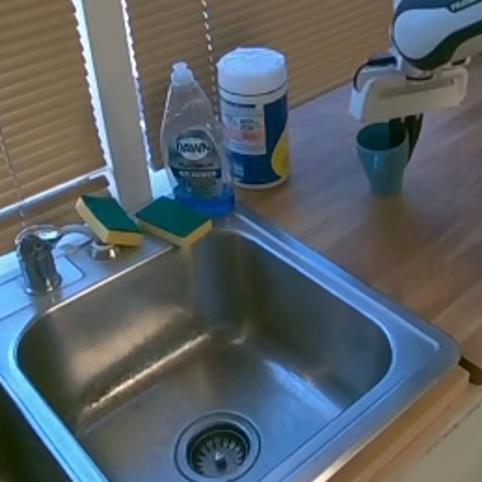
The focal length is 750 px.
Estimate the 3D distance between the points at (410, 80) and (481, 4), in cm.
24.8
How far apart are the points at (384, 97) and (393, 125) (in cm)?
7.3
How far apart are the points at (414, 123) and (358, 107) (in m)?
0.118
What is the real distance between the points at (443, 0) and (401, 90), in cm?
23.2
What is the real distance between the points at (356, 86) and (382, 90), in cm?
4.1
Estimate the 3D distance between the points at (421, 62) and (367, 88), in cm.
14.8
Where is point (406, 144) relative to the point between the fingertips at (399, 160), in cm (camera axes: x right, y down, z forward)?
0.9, -2.7, -2.1
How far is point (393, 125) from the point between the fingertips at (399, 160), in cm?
7.4
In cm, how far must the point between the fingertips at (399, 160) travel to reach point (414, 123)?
7.4
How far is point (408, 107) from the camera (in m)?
1.142
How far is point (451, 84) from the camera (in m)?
1.165
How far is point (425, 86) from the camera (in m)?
1.143
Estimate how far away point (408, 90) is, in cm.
113.0
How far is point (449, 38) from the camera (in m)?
0.918
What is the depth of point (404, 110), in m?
1.142
